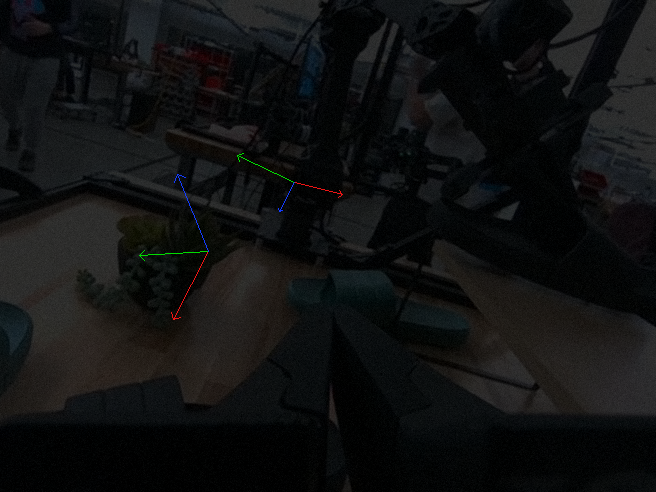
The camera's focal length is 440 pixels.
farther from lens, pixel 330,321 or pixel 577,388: pixel 577,388
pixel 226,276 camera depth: 0.609 m
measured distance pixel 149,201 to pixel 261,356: 0.441 m
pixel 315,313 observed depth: 0.098 m
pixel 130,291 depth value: 0.443 m
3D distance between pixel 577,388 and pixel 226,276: 0.453 m
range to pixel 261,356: 0.455 m
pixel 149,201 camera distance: 0.764 m
